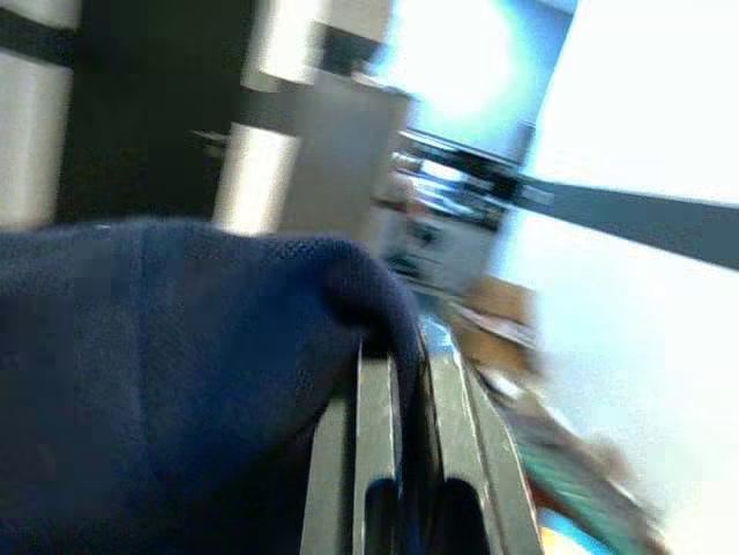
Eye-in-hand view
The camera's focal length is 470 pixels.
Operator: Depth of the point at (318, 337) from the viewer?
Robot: approximately 8.2 centimeters
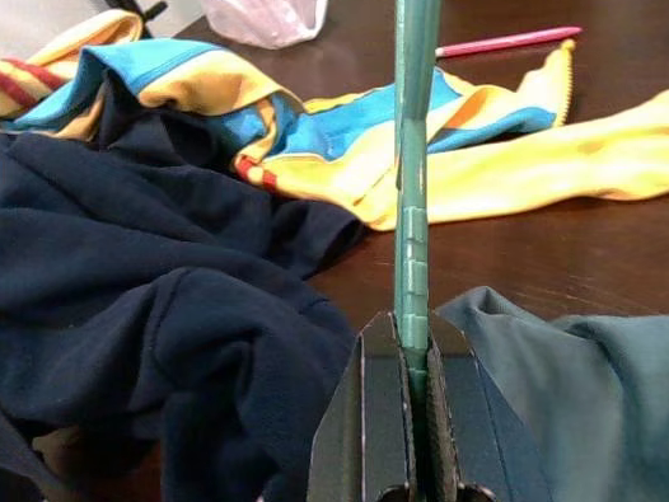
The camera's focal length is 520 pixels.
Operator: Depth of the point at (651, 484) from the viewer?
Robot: approximately 14.9 centimeters
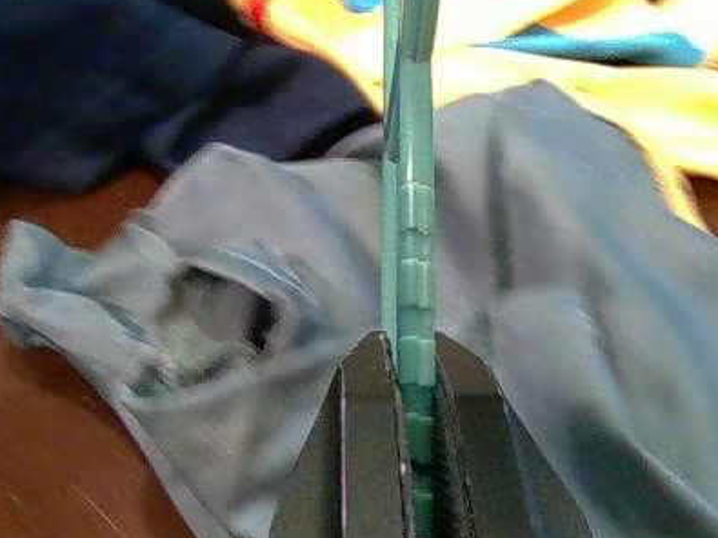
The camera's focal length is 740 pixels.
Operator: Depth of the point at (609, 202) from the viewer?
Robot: approximately 24.2 centimeters
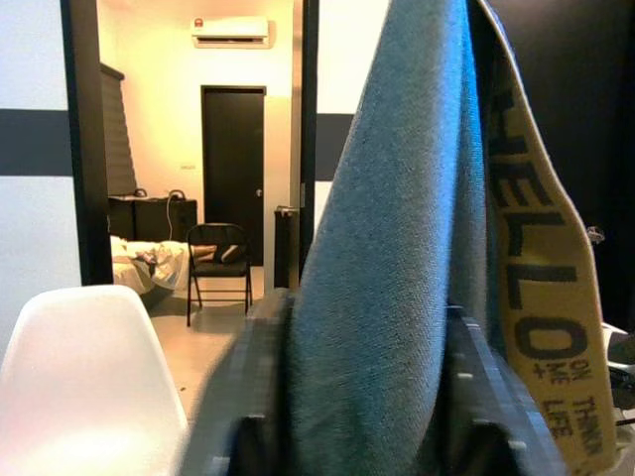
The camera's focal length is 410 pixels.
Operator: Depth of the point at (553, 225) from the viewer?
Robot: approximately 10.3 centimeters
